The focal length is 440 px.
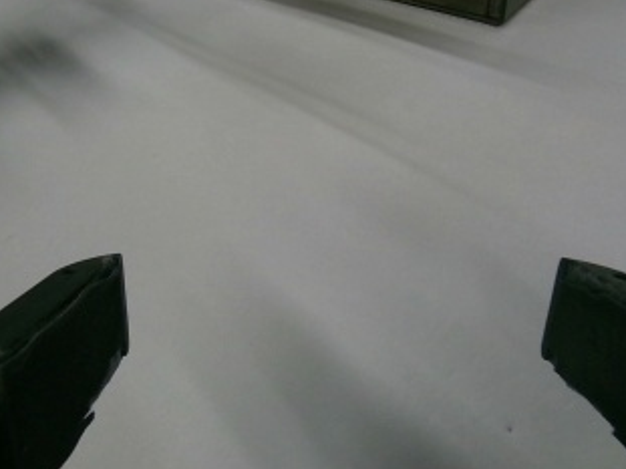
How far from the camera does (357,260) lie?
0.17 m

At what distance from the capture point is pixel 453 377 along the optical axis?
140mm

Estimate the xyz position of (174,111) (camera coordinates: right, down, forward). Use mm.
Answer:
(-82, -72, 253)

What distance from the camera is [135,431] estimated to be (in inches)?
6.03

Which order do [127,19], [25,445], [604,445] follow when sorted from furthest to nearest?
1. [127,19]
2. [604,445]
3. [25,445]

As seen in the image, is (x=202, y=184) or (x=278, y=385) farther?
(x=202, y=184)

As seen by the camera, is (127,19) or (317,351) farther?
(127,19)

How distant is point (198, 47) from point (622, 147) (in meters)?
0.24

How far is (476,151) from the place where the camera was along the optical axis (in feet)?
0.62

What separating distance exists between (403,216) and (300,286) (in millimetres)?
50

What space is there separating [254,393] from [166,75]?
0.704 ft

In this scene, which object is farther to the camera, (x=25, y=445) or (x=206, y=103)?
(x=206, y=103)

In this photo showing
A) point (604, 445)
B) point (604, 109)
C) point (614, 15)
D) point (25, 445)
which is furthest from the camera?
point (614, 15)

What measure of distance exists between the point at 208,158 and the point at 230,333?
0.10 meters

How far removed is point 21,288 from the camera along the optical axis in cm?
20.2

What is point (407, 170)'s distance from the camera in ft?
0.63

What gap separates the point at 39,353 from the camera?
6.0 cm

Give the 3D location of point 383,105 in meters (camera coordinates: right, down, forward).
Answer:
(0.034, -0.063, 0.217)

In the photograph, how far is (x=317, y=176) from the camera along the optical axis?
7.90 inches

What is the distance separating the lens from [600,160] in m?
0.17

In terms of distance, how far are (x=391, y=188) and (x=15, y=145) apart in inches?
9.75

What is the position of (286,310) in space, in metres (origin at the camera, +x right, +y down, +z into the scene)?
(-0.010, 0.029, 0.167)
